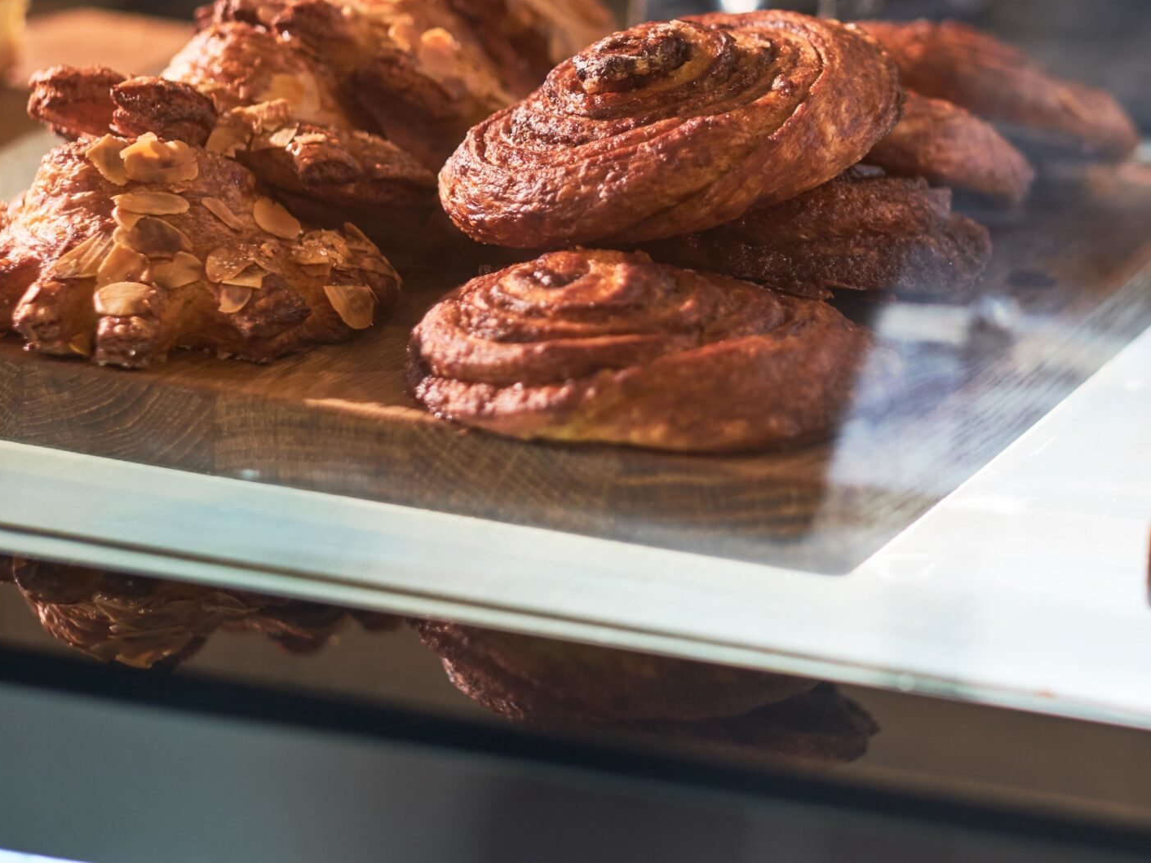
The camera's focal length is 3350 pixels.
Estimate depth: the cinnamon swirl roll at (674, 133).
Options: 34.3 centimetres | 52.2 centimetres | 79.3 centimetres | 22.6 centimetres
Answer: 79.3 centimetres
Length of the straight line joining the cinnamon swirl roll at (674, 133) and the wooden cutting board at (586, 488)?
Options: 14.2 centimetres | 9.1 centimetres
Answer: 9.1 centimetres
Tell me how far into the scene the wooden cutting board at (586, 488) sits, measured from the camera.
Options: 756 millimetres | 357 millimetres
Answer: 756 millimetres
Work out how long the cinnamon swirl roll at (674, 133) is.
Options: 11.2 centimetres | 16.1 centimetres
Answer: 11.2 centimetres
